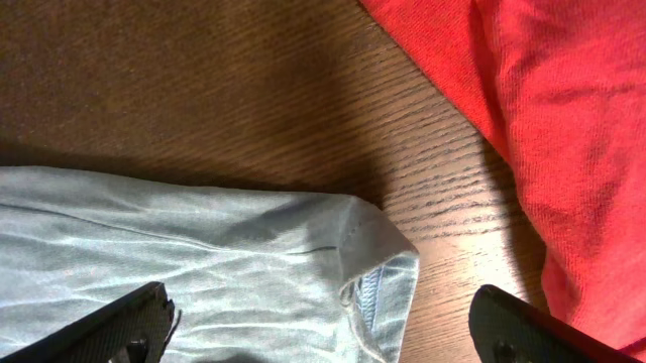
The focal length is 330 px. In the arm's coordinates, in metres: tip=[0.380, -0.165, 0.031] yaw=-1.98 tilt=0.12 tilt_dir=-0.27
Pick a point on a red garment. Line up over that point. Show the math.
Red garment: at (535, 64)
Where the gripper would land: (322, 237)
Offset right in the picture ≈ 0.062 m
Offset up in the picture ≈ 0.066 m
Picture right, in the arm's axes = (cos(yaw), sin(yaw)) = (cos(-1.98), sin(-1.98)) = (-0.398, -0.917)
Picture up, in the arm's axes = (-sin(yaw), cos(yaw)) = (0.917, -0.398)
Move = offset right × picture right + offset up × picture up = 0.062 × (-0.398, -0.917) + 0.066 × (0.917, -0.398) = (0.036, -0.083) m
Goal = tip + move = (0.380, -0.165) + (0.036, -0.083) = (0.416, -0.248) m
Distance to move = √(0.036² + (-0.083)²) = 0.090 m
Lined up already (within 0.02 m)? 0.090 ≥ 0.02, so no
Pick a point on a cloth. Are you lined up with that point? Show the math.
Cloth: at (284, 266)
Where the gripper would land: (322, 237)
Offset right in the picture ≈ -0.016 m
Offset up in the picture ≈ -0.013 m
Picture right, in the arm's axes = (cos(yaw), sin(yaw)) = (cos(-1.98), sin(-1.98)) = (-0.398, -0.917)
Picture up, in the arm's axes = (-sin(yaw), cos(yaw)) = (0.917, -0.398)
Move = offset right × picture right + offset up × picture up = -0.016 × (-0.398, -0.917) + (-0.013) × (0.917, -0.398) = (-0.006, 0.020) m
Goal = tip + move = (0.380, -0.165) + (-0.006, 0.020) = (0.374, -0.145) m
Distance to move = √((-0.006)² + 0.020²) = 0.021 m
Lined up (within 0.02 m)? 0.021 ≥ 0.02, so no
